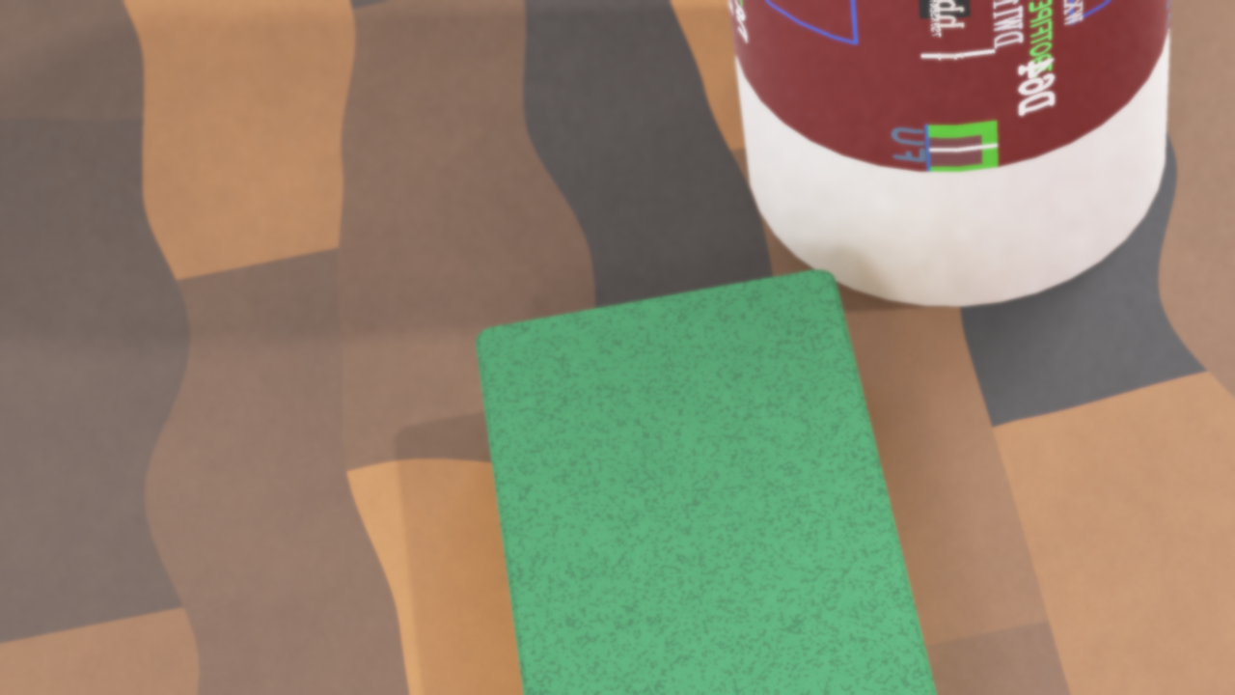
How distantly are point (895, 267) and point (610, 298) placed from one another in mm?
60

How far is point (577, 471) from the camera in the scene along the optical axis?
0.559 metres

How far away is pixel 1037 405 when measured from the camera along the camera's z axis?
0.594 metres

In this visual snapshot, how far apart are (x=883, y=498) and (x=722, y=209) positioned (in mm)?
109

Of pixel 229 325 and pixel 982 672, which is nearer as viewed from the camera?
pixel 982 672

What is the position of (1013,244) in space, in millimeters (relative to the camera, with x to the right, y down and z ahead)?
(79, -20, 599)

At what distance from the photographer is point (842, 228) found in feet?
1.986

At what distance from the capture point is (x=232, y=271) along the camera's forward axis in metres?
0.641

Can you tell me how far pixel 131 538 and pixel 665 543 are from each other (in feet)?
0.386

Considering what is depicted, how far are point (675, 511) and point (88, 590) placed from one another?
123 mm

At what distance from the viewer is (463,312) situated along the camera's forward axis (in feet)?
2.055

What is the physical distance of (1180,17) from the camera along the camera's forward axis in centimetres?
65.7

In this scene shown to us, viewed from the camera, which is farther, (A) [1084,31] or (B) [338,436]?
(B) [338,436]

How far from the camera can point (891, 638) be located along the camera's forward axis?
0.527 m

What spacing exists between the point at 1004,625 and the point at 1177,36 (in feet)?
0.519

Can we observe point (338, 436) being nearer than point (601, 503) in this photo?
No

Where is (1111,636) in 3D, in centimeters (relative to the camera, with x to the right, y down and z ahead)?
(9.1, 5.3, 55.8)

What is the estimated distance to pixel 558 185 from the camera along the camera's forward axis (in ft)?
2.120

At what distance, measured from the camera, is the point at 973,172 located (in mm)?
582

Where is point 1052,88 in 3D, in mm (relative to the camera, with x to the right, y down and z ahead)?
(82, -49, 569)

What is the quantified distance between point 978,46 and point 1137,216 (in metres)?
0.080
